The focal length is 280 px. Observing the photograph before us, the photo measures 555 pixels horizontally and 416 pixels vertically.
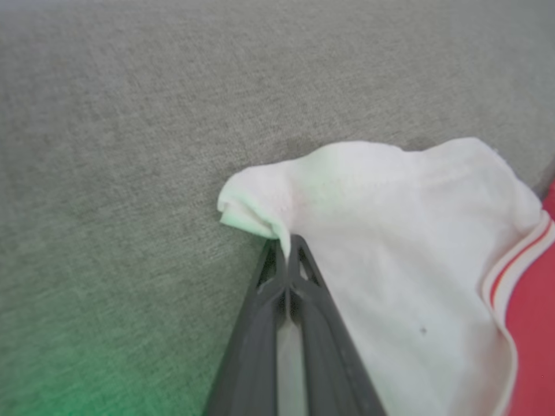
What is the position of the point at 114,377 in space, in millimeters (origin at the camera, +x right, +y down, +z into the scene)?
(-52, 54, 93)

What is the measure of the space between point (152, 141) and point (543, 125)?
26.5 cm

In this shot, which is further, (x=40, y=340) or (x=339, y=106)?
(x=339, y=106)

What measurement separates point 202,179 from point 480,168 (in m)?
0.147

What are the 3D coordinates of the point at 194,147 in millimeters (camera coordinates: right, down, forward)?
(-33, -25, 116)

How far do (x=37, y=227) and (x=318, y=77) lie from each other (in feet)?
0.436

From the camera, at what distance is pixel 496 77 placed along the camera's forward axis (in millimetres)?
193

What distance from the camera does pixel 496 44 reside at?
20.1 cm

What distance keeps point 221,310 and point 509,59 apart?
269 millimetres

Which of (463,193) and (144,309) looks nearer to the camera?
(144,309)

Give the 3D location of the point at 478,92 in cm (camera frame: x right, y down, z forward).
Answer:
(13.6, -7.8, 18.2)

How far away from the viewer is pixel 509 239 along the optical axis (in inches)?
5.94

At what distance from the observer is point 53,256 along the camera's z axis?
96mm

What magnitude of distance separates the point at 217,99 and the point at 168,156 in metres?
0.034

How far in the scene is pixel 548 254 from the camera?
151mm

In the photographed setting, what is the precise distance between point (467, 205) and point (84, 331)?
17.8cm

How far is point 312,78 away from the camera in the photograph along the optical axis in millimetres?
141

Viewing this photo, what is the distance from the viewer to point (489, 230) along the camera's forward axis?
149 mm

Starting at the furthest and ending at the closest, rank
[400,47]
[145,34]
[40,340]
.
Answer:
1. [400,47]
2. [145,34]
3. [40,340]

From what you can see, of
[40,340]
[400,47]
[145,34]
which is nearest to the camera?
[40,340]

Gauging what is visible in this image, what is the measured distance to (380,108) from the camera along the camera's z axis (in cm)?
15.1

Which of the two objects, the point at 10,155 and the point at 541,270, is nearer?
the point at 10,155

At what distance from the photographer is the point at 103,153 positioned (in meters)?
0.107
